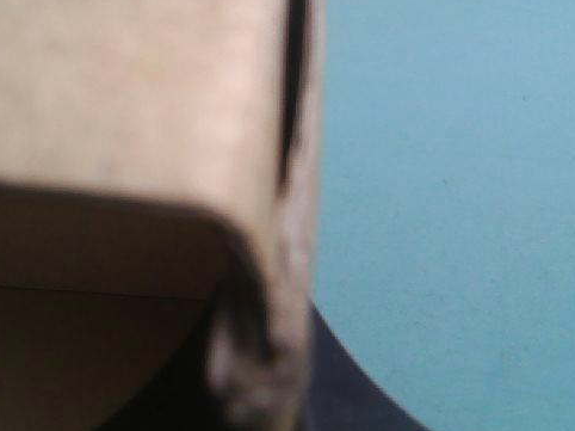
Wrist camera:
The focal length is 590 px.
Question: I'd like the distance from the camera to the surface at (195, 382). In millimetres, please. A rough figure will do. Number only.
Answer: 82

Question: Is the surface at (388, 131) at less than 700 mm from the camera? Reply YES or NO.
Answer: YES.

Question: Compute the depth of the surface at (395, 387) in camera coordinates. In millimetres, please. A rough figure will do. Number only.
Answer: 252

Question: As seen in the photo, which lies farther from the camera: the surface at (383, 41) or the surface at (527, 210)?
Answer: surface at (383, 41)

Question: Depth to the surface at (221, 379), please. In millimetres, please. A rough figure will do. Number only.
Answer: 84

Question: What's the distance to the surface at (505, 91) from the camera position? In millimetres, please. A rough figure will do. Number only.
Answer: 357

